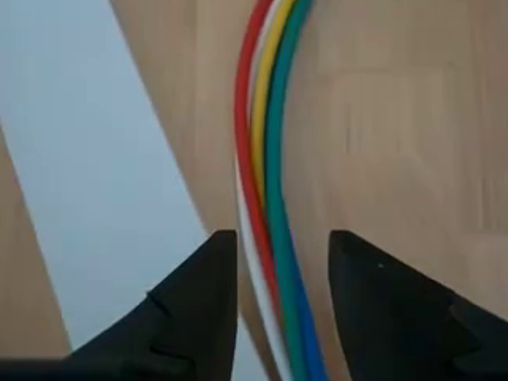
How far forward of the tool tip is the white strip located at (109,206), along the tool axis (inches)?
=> 2.3 inches along the approach axis.
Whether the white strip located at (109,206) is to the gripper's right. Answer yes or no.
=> No.
